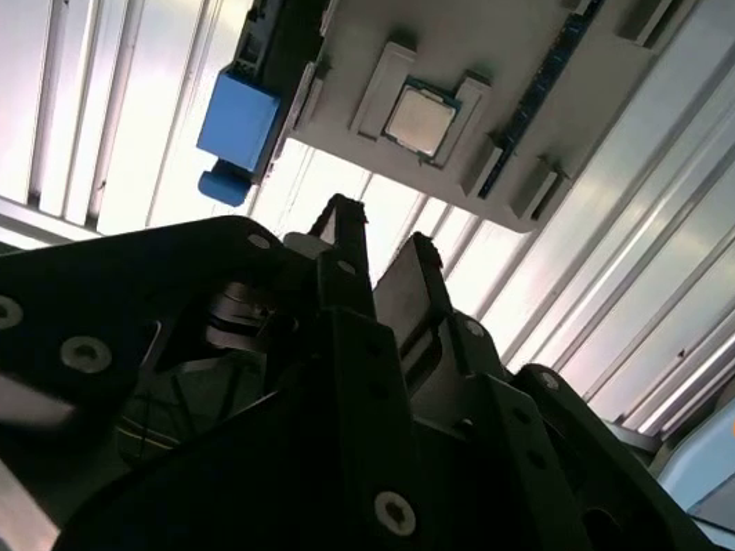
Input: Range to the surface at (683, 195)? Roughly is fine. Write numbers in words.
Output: thirty-six centimetres
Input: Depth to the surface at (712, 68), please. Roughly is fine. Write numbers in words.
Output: thirty-two centimetres
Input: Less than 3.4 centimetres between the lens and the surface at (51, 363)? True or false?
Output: false
